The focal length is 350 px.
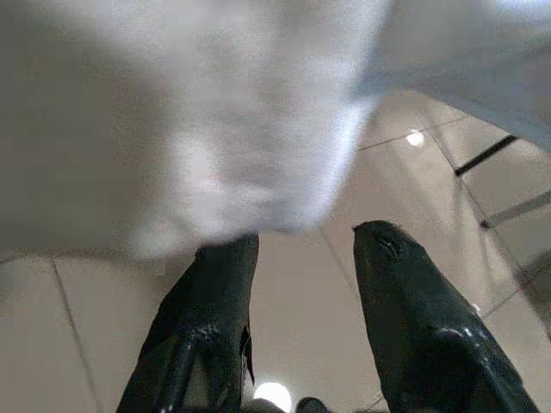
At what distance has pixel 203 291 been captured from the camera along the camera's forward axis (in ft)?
0.219

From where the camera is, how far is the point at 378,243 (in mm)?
80

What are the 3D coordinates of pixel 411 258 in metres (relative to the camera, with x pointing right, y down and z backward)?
(0.029, 0.011, -0.074)

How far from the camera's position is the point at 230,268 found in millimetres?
70

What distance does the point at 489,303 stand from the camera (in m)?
0.918

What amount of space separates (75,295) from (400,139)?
90.7 centimetres

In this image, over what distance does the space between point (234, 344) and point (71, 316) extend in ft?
2.221

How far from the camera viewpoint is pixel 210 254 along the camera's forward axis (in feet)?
0.232

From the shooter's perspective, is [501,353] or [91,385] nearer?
[501,353]

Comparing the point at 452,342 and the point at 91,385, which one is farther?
the point at 91,385

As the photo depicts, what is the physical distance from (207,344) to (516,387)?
5.1 centimetres

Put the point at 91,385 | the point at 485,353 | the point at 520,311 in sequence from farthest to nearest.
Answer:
the point at 520,311 > the point at 91,385 > the point at 485,353

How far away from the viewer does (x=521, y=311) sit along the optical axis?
37.15 inches

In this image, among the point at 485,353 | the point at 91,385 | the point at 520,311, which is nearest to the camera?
the point at 485,353

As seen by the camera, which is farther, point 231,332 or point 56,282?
point 56,282

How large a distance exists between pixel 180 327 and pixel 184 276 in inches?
0.49

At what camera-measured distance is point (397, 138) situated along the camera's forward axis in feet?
3.353

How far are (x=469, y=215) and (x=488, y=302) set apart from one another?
0.248 metres

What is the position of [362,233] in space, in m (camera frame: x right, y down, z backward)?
(0.021, 0.007, -0.087)

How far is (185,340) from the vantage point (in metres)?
0.060

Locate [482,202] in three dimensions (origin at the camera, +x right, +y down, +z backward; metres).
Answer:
(0.629, -0.015, -1.050)

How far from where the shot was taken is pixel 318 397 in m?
0.688

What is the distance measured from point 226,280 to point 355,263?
40 millimetres
